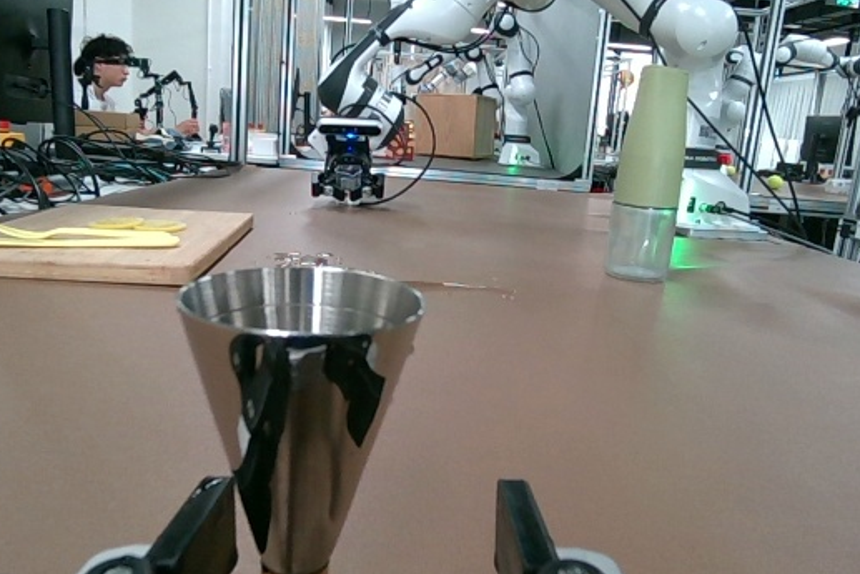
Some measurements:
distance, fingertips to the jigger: 7.7 cm
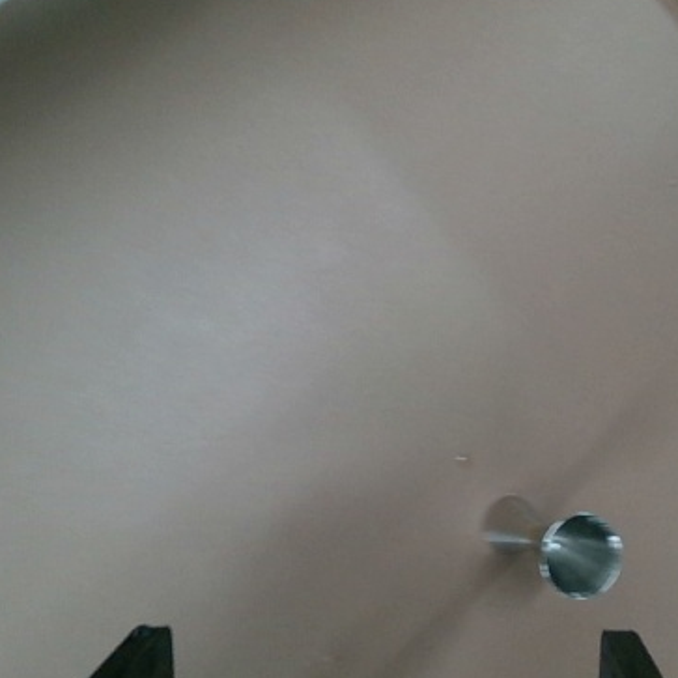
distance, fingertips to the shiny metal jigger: 27.0 cm
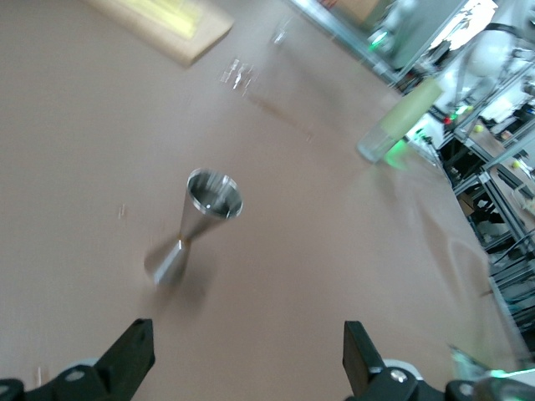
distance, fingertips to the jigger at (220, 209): 12.7 cm
